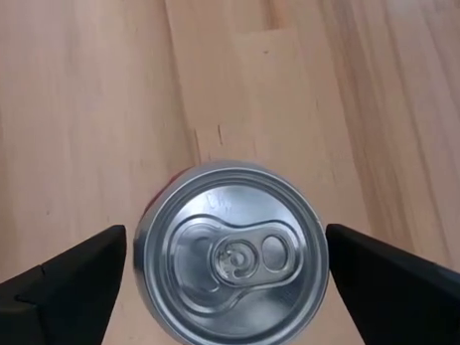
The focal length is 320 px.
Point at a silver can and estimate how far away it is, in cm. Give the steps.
Pixel: (231, 245)
Edges: (134, 259), (327, 259)
Size in pixels = 327 - 134 = 193 px
Actual size ~ 5.8 cm
Depth = focal length * actual size / size in pixels = 320 * 5.8 / 193 = 9.6 cm
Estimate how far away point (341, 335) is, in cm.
21.0
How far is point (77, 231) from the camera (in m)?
0.211
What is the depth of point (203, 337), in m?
0.093
